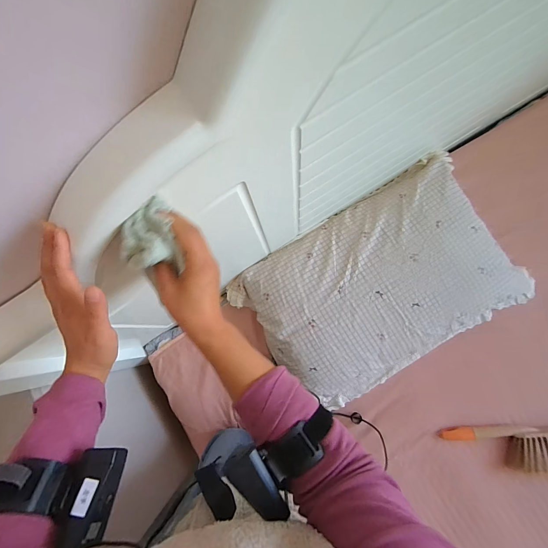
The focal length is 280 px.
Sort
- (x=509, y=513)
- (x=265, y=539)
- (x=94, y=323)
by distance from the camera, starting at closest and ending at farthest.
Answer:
(x=265, y=539)
(x=94, y=323)
(x=509, y=513)

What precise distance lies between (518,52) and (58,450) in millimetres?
958

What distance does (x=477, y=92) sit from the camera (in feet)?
2.04

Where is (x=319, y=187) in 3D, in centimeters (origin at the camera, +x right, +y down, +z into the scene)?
(9.4, -17.9, 57.7)

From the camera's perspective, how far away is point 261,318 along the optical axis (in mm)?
749

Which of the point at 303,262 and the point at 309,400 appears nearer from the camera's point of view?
the point at 309,400

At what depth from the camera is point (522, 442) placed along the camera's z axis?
0.70 meters

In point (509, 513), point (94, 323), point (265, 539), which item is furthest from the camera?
point (509, 513)

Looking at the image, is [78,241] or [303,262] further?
[303,262]

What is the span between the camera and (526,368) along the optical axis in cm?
74.8

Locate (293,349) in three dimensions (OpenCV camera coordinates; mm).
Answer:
(49, 193, 712)

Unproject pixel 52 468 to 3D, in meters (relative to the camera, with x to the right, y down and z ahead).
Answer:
(-0.194, 0.171, 0.243)

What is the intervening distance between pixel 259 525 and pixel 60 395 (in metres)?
0.22

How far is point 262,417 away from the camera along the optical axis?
0.27 metres

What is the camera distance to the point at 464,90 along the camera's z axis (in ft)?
1.89

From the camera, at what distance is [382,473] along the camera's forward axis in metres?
0.25

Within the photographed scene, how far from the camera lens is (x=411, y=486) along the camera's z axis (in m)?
0.74

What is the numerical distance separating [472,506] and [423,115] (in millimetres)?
955

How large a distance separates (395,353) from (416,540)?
581mm

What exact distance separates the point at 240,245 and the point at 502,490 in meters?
0.93

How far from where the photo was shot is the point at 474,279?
0.70 meters

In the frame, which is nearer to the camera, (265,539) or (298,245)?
(265,539)

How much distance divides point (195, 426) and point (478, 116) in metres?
1.19
